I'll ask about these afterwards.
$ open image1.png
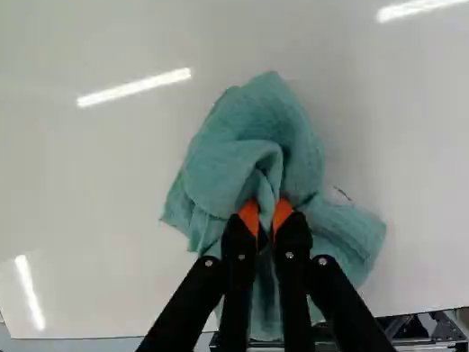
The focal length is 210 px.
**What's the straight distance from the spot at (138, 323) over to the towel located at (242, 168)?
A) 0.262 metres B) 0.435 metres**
A) 0.262 metres

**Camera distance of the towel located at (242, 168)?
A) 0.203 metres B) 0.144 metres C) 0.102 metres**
B) 0.144 metres

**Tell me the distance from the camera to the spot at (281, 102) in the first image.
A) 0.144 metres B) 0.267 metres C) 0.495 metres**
A) 0.144 metres

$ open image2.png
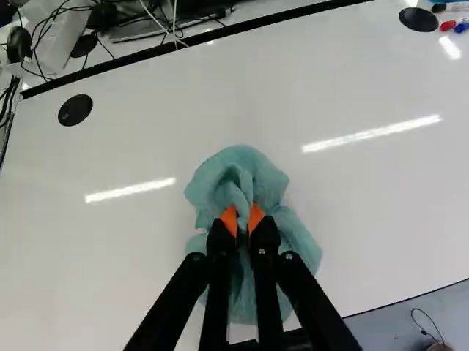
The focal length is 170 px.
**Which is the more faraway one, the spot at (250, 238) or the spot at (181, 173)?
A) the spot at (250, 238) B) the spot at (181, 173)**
B) the spot at (181, 173)

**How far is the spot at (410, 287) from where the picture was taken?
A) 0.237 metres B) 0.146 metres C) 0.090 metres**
A) 0.237 metres

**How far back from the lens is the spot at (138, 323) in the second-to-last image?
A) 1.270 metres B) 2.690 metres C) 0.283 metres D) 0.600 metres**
C) 0.283 metres

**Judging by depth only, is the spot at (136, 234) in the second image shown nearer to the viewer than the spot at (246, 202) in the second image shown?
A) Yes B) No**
B) No

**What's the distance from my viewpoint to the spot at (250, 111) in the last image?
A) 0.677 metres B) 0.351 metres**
B) 0.351 metres

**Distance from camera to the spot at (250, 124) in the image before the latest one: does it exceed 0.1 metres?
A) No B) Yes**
B) Yes

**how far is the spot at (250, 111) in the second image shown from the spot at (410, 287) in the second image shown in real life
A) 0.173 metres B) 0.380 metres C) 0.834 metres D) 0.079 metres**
B) 0.380 metres

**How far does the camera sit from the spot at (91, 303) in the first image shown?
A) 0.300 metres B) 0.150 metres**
A) 0.300 metres

